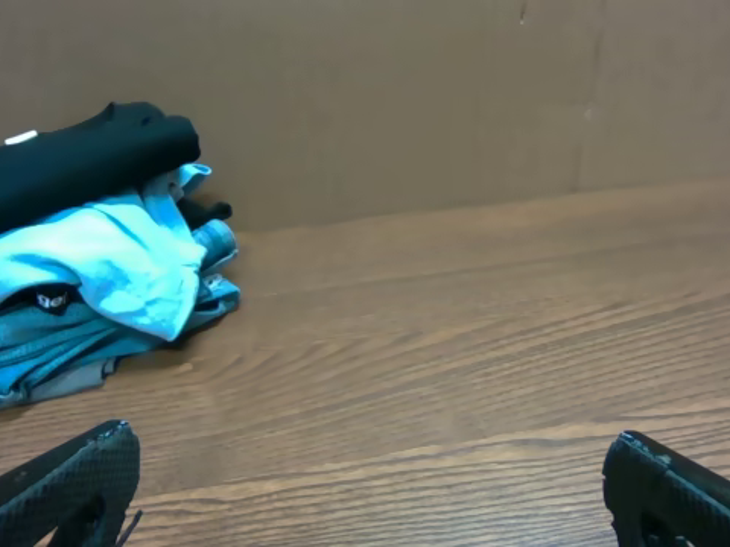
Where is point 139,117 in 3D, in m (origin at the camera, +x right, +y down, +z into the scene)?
(-0.203, -0.140, 0.447)

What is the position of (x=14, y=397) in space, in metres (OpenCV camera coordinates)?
(-0.247, 0.087, 0.350)

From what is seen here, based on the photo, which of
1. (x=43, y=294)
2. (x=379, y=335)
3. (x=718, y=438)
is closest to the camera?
(x=718, y=438)

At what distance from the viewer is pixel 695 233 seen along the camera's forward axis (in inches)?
20.70

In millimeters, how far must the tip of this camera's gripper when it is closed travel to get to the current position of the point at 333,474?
218

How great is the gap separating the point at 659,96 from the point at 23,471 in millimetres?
721

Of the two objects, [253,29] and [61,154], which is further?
[253,29]

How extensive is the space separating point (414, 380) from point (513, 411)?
0.238 feet

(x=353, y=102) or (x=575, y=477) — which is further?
(x=353, y=102)

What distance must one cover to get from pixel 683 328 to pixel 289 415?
31.6 centimetres

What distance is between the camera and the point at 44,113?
51.1 centimetres

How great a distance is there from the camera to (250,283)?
0.501 metres

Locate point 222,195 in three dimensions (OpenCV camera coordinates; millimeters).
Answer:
(-166, -91, 581)

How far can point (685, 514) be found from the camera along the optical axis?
0.233 feet

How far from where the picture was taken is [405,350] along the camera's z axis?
391mm

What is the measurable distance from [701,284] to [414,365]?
0.284m

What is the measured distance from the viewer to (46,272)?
33.7 centimetres

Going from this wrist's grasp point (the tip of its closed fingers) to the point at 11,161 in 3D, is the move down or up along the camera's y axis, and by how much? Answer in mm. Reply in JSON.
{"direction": "up", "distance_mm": 118}

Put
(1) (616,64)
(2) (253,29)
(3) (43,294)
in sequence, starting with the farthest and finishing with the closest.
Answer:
(1) (616,64) > (2) (253,29) > (3) (43,294)

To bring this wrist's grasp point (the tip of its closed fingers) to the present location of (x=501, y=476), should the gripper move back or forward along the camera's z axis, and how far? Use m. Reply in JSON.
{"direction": "forward", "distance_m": 0.189}

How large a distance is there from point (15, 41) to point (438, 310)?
0.476 metres

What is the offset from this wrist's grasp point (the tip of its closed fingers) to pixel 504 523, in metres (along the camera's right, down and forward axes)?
(0.073, 0.099, 0.164)

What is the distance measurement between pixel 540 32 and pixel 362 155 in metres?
0.242

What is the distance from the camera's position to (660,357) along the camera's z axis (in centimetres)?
36.0

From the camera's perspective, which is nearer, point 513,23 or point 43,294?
point 43,294

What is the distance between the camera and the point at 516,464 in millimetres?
290

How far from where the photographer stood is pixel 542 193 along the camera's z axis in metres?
0.644
